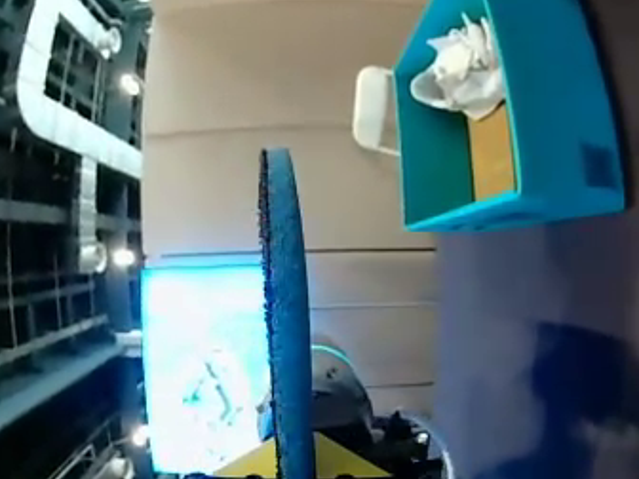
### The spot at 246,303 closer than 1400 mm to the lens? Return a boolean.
False

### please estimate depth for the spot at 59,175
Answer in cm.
Roughly 456.2 cm from the viewpoint.

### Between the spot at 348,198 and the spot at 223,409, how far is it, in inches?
About 48.0 in, straight-line.

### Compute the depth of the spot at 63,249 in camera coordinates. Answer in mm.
Roughly 4656 mm from the viewpoint.

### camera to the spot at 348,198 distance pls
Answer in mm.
Maybe 2051 mm.

